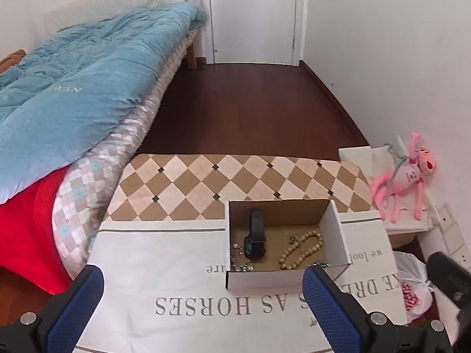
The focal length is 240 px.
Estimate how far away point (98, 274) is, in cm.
10.6
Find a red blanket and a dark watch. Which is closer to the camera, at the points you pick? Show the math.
Red blanket: at (0, 228), depth ≈ 45.8 cm
Dark watch: at (255, 238), depth ≈ 36.0 cm
Depths: 36.0 < 45.8
Answer: dark watch
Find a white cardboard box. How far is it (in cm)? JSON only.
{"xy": [263, 280], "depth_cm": 32.3}
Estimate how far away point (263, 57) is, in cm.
211.1
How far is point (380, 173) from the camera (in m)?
0.819
